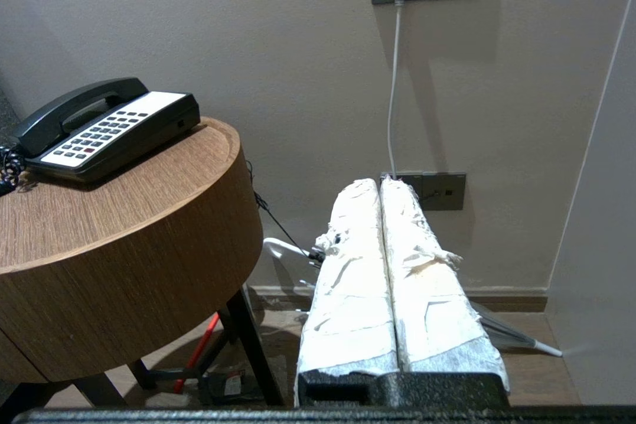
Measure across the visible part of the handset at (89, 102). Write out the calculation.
Real size ≈ 18.9 cm
Edge pixels: (18, 143), (133, 77)
Size in pixels = √((133 - 18)² + (143 - 77)²) = 133 px
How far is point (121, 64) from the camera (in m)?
0.706
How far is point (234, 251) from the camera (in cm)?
49.3
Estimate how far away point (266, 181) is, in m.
0.834
